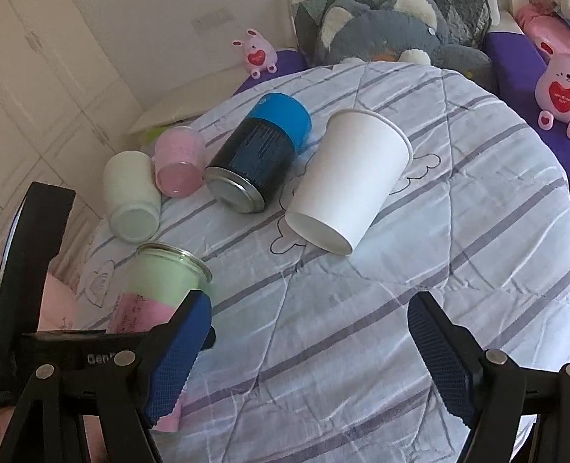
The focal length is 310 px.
distance camera to the cream cup at x=132, y=195	31 centimeters
closest to lens, the pink cup at x=176, y=166 or the white paper cup at x=348, y=188	the white paper cup
estimated 3D distance, the cream cup at x=132, y=195 to the pink cup at x=176, y=166	6 centimeters
the point at x=196, y=387 depth value	20 centimeters
